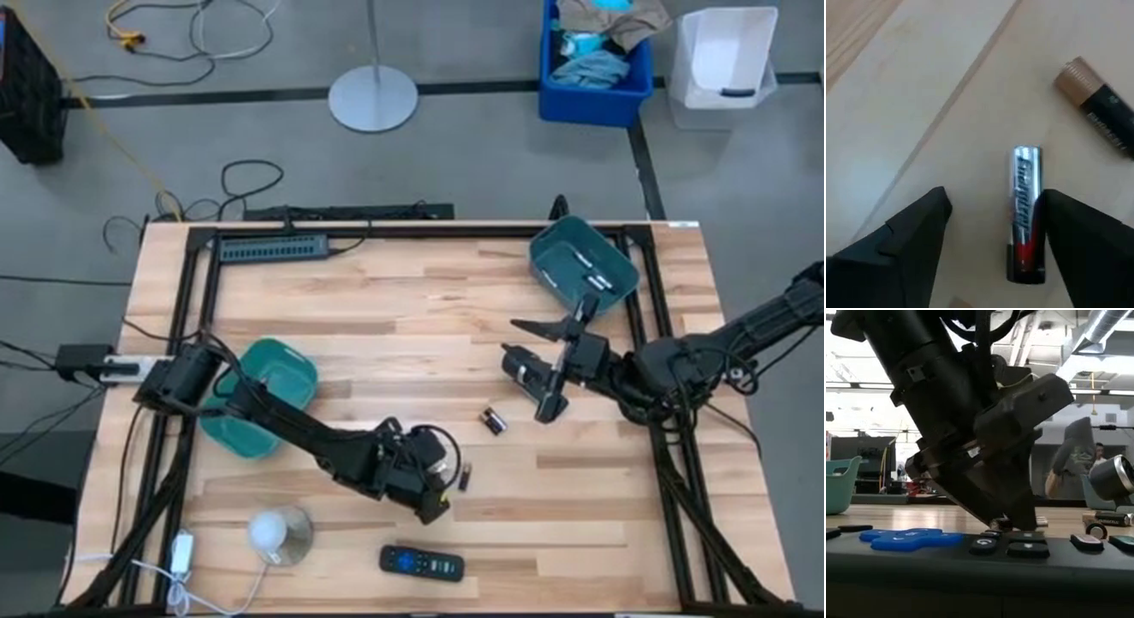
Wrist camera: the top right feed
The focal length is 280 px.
lateral gap to the silver battery at 1024,209 = right 1.1 cm
